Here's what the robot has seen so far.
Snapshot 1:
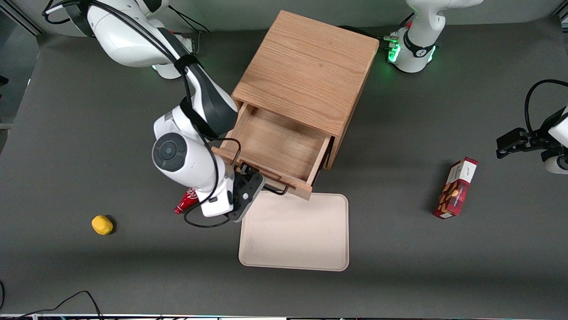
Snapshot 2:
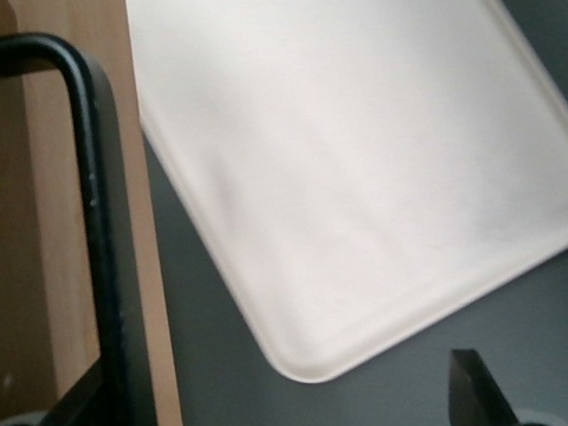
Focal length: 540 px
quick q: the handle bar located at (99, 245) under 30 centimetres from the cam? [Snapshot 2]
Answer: Yes.
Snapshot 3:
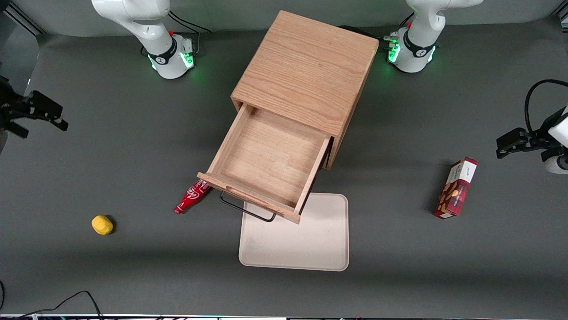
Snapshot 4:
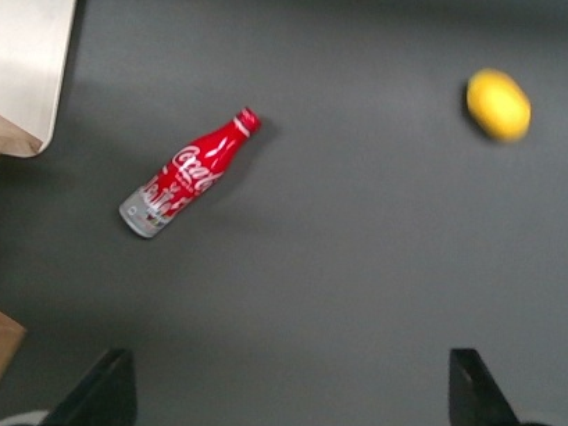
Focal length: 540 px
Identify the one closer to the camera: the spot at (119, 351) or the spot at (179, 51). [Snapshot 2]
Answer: The spot at (119, 351).
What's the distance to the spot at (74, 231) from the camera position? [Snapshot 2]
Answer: 18.7 centimetres.
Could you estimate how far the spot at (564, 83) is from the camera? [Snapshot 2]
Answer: 36.5 centimetres.
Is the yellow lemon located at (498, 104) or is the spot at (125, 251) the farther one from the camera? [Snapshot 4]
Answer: The spot at (125, 251).
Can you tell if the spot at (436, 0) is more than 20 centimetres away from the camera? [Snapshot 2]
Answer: Yes.
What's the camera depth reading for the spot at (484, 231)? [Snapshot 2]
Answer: 37.5 centimetres.
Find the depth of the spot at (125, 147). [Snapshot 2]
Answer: 22.2 centimetres.
